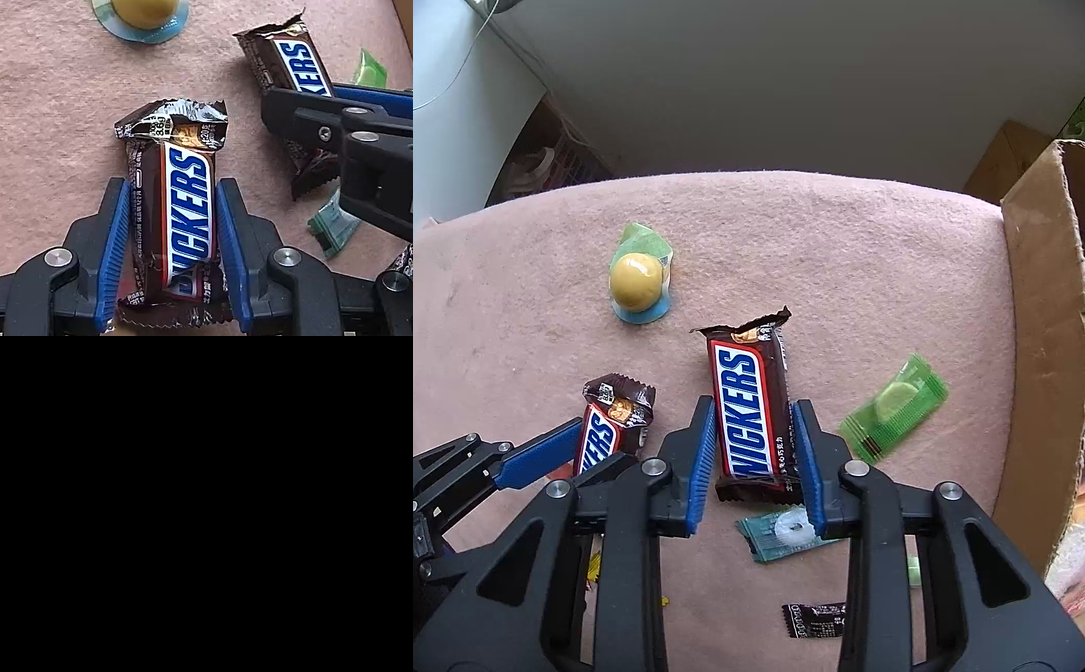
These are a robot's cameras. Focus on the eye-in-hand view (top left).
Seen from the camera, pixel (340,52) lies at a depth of 7.3 inches.
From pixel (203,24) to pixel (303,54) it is 1.8 inches.
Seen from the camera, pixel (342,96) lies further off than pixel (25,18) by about 0.9 inches.
